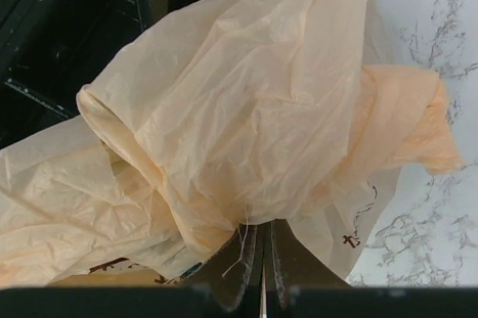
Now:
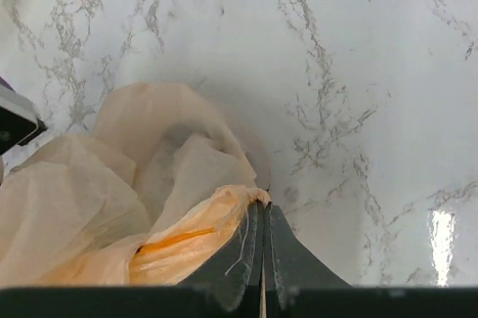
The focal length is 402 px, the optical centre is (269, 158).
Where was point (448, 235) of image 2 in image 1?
out of view
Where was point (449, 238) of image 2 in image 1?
out of view
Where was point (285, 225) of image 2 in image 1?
on the gripper
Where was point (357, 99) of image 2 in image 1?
[471, 49]
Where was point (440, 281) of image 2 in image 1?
out of view
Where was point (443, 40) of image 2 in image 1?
out of view
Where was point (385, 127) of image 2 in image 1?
out of view
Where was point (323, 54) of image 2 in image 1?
out of view
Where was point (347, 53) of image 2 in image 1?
out of view
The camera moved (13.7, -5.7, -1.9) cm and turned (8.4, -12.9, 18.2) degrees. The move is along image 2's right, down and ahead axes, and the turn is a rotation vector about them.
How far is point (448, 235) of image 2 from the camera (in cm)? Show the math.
Same point in image 1: out of view, so can't triangulate
Depth by eye ≈ 29.5 cm
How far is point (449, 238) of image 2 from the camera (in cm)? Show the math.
Same point in image 1: out of view, so can't triangulate
Depth by eye ≈ 29.5 cm
